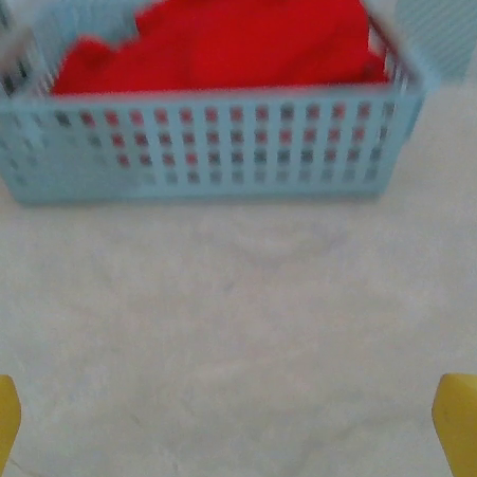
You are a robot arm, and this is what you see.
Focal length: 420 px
The side of the gripper that the t-shirt seen at 239,38 is on is the right.
The approach depth from the fingertips to the t-shirt seen at 239,38 is about 9.5 in.
Counting only the direction the gripper points, the basket seen at 207,143 is ahead of the jaw tips by 7.7 in.
In the wrist camera frame, the gripper points at the basket seen at 207,143 by going up.
The lateral shift required before the jaws line up with the basket seen at 207,143 is 0.4 in left.
The up/down offset of the t-shirt seen at 239,38 from the tool axis, in the gripper frame, is 2.9 in up.
